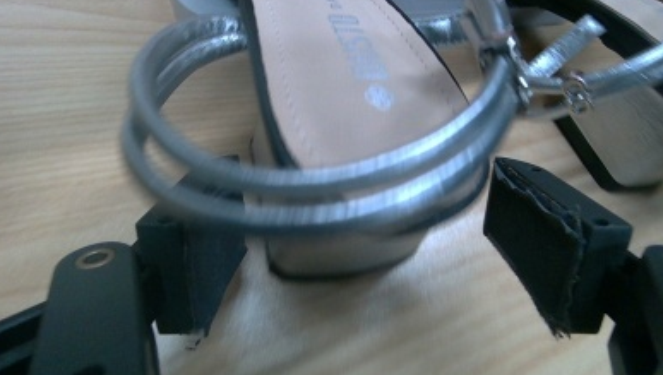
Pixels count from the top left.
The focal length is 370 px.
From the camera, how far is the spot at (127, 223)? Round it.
Roughly 4 inches.
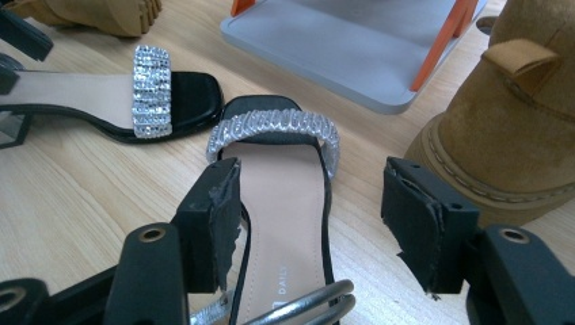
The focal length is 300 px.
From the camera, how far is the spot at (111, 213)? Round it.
Roughly 9 inches.
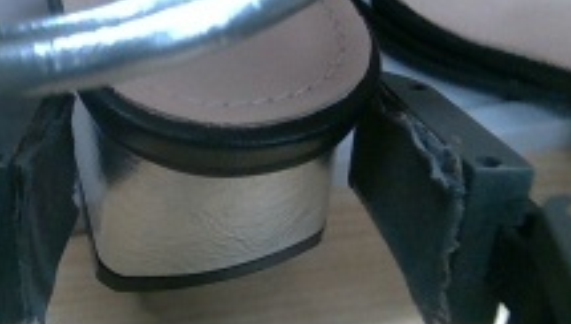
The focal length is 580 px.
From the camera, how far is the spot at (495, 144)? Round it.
Roughly 3 inches.
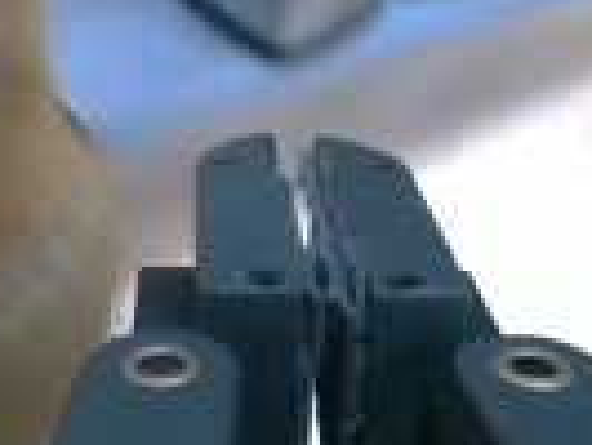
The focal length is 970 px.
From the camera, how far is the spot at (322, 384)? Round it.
Roughly 4 inches.
